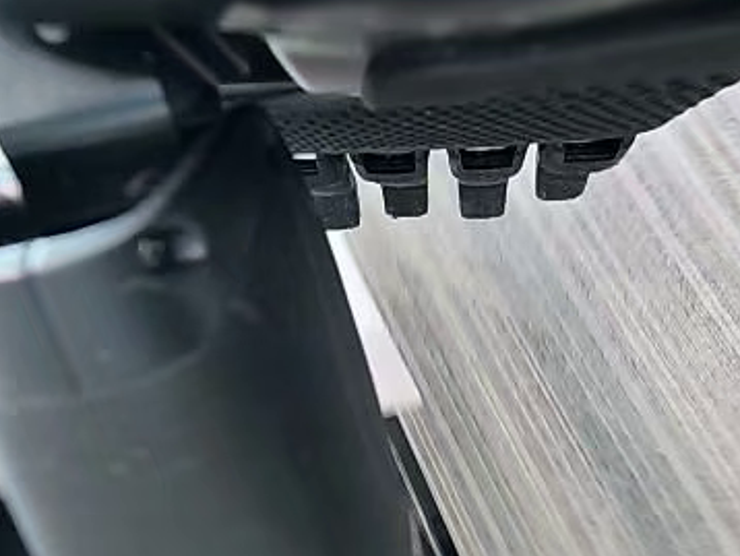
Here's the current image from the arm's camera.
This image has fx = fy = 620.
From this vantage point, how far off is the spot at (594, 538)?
Around 708 mm

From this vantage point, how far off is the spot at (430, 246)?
Around 900 mm

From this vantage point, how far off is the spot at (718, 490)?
Around 618 mm

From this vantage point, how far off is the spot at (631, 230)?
Around 699 mm

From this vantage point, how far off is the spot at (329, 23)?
Around 51 mm

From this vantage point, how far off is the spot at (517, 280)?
Around 800 mm

